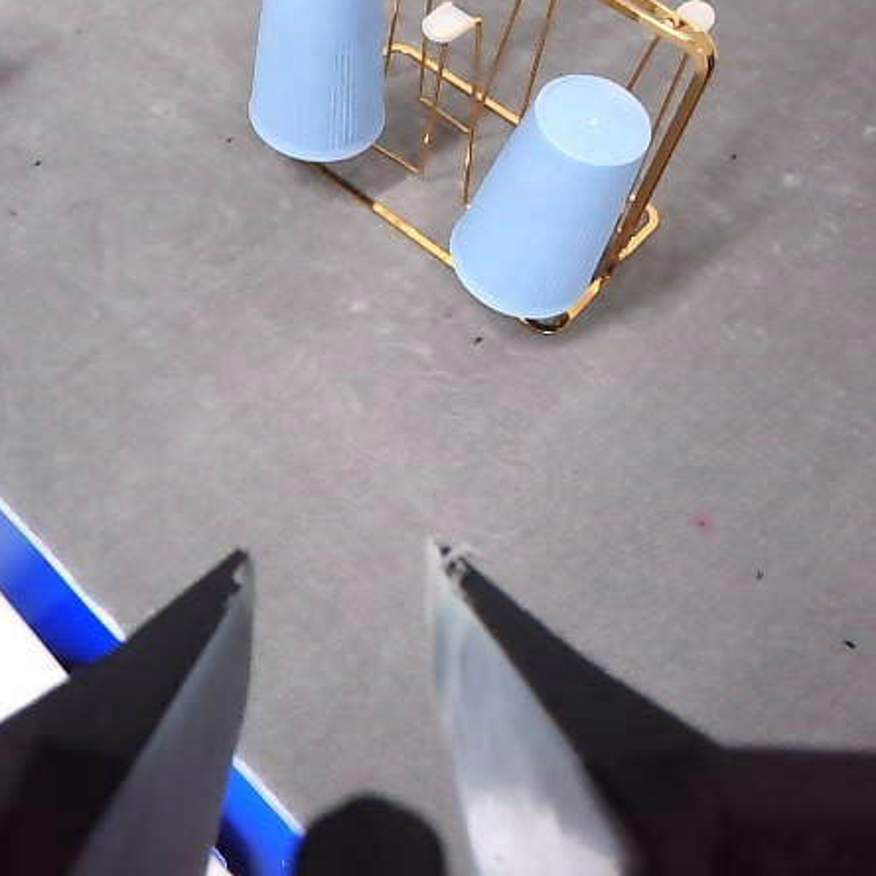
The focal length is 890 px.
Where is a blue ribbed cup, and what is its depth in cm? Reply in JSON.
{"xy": [316, 105], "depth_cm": 49.3}
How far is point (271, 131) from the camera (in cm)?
52.1
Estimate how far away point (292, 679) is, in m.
0.425
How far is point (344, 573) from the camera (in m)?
0.451
